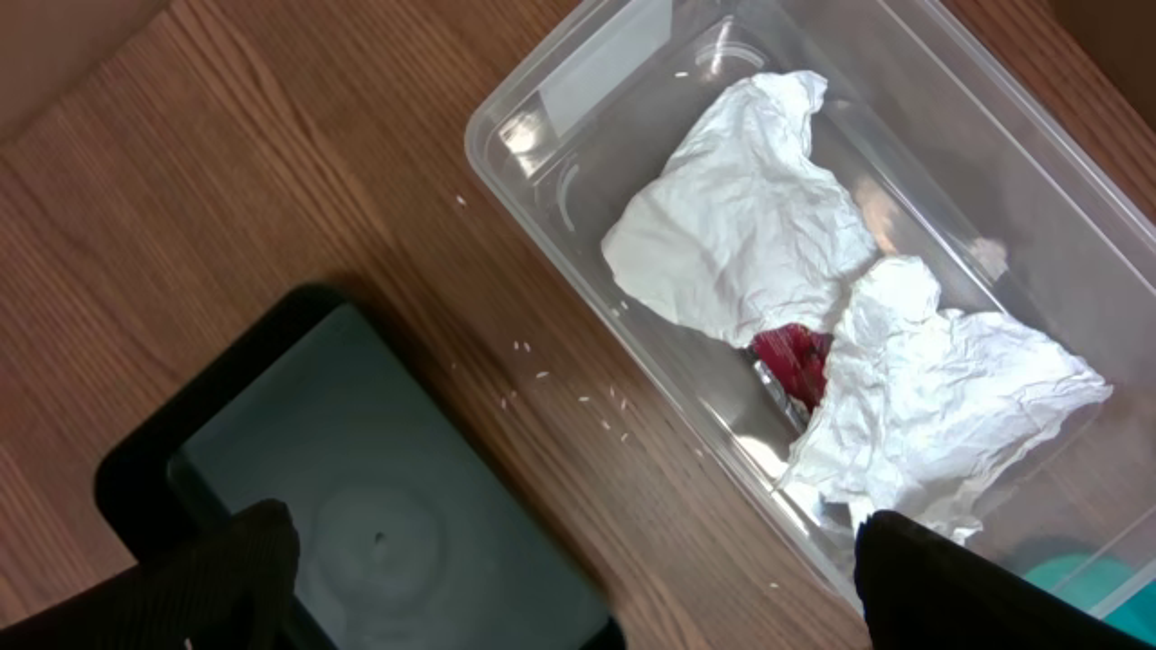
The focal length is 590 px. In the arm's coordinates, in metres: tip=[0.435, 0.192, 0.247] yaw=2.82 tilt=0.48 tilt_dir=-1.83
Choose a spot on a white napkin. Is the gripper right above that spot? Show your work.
White napkin: at (741, 250)
Spot straight below the gripper: (594, 395)
Offset right in the picture ~ 0.077 m
Offset up in the picture ~ 0.080 m
Picture right, in the arm's axes = (cos(yaw), sin(yaw)) = (cos(2.82), sin(2.82)) = (-0.949, 0.316)
Picture up, in the arm's axes = (-sin(yaw), cos(yaw)) = (-0.316, -0.949)
Move = offset right * picture right + offset up * picture up = 0.077 * (-0.949, 0.316) + 0.080 * (-0.316, -0.949) = (-0.098, -0.052) m
Target = tip + move = (0.435, 0.192) + (-0.098, -0.052) = (0.337, 0.140) m
Length of the move = sqrt((-0.098)**2 + (-0.052)**2) = 0.111 m
Lined up (within 0.02 m)? 0.111 >= 0.02, so no
